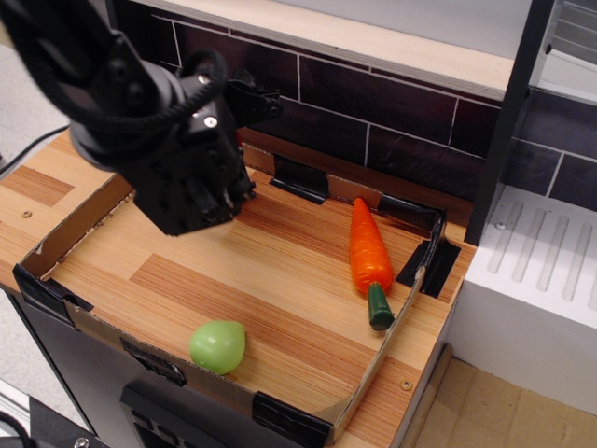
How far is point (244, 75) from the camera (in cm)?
40.8
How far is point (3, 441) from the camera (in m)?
0.255
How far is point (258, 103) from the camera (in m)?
0.383
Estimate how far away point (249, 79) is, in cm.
39.9
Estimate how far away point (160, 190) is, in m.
0.252
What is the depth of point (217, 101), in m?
0.243
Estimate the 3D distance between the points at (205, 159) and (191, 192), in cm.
2.7
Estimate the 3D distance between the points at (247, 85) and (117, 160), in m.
0.190
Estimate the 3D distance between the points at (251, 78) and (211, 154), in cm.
18.0
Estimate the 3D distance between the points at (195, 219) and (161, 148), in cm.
6.9
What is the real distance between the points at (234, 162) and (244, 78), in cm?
16.8
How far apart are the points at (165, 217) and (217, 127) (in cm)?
6.7
